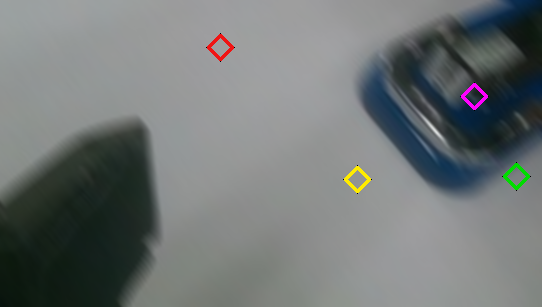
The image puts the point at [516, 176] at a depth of 7.3 in.
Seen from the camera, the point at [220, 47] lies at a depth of 7.8 in.
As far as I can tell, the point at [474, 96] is 6.5 in from the camera.
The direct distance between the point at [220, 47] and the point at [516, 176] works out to 4.7 in.
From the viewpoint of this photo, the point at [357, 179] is 7.0 in away.
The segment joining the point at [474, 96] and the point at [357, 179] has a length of 1.9 in.
